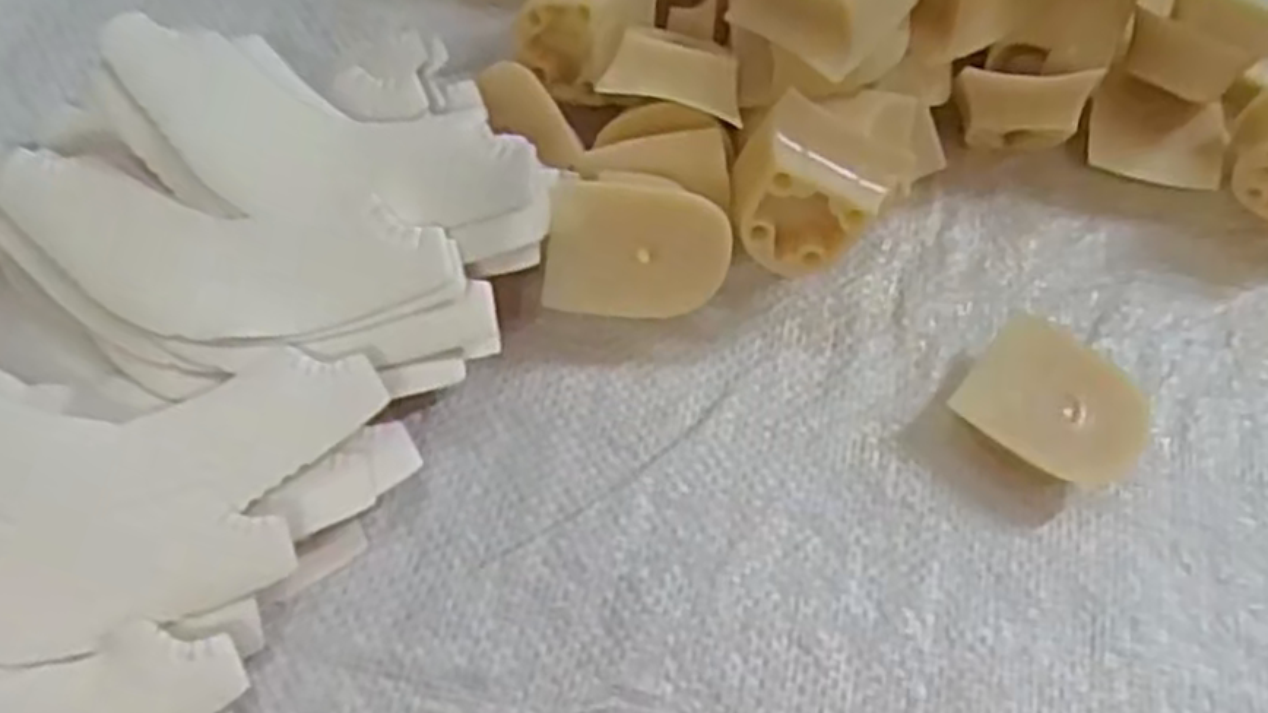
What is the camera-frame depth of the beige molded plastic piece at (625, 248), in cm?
26.7
